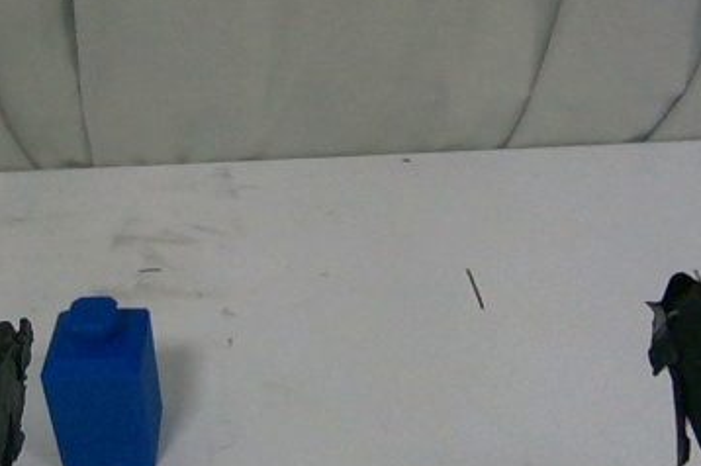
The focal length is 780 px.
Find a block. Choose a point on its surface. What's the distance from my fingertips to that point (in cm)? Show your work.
Where the fingertips would meet: pixel (308, 327), depth ≈ 10.0 cm
Block: pixel (100, 376), depth ≈ 34.5 cm
Forward = object depth - fingertip depth = 34.5 - 10.0 = 24.5 cm
Right of the fingertips ≈ -7.3 cm
Down from the fingertips ≈ 7.7 cm
Straight-line distance = √(forward² + right² + down²) = √(24.5² + (-7.3)² + 7.7²) = 26.7 cm
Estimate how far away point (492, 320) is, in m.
0.470
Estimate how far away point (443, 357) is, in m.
0.446
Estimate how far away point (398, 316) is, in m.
0.475
